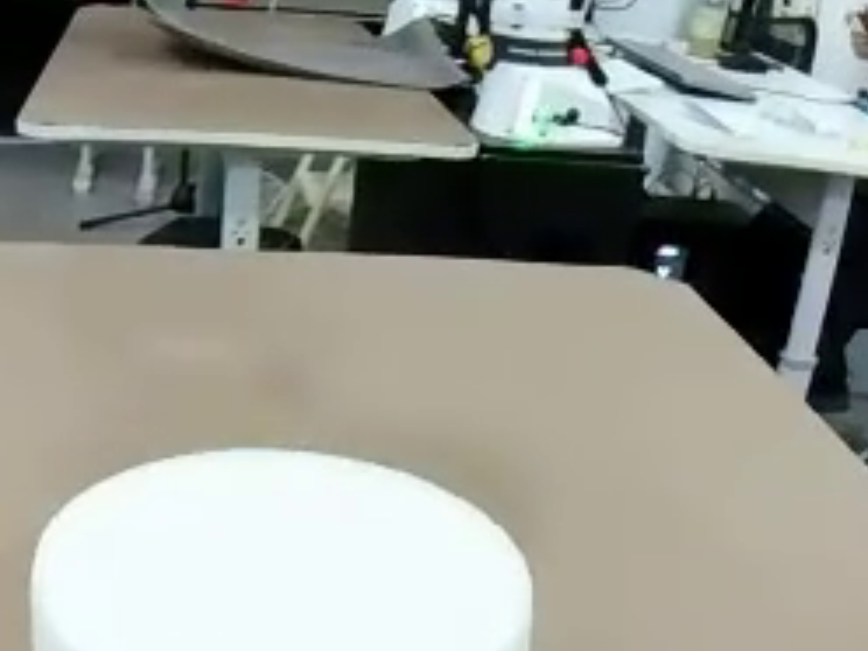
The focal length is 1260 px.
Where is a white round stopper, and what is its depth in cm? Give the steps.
Position in the image: (285, 631)
Opposite edges: (36, 635), (526, 635)
Size in pixels = 526 - 36 = 490 px
Actual size ≈ 4.5 cm
Depth = focal length · actual size / size in pixels = 1260 · 4.5 / 490 = 11.6 cm
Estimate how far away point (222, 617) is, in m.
0.110
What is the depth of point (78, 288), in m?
0.689
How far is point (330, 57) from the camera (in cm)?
204.9
